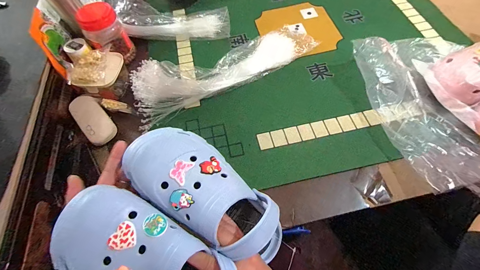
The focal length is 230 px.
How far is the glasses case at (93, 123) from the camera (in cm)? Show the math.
Edge pixels: (76, 97), (108, 141)
True span ~ 12.7 cm
Apparent span = sqrt((108 - 76)**2 + (141 - 97)**2) = 54 px
Distance = focal length * true span / apparent span = 230 * 12.7 / 54 = 54.1 cm
